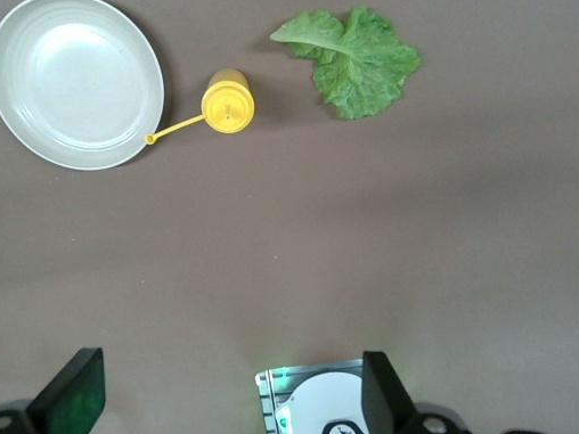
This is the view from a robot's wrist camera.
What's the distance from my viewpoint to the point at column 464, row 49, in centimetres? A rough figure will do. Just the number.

52

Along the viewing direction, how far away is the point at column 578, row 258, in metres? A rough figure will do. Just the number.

0.65

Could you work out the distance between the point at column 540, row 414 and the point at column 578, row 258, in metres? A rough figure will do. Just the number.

0.30

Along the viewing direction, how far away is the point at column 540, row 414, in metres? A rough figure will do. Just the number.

0.77

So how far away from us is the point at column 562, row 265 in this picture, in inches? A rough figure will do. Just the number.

26

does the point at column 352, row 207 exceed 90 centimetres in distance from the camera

nope

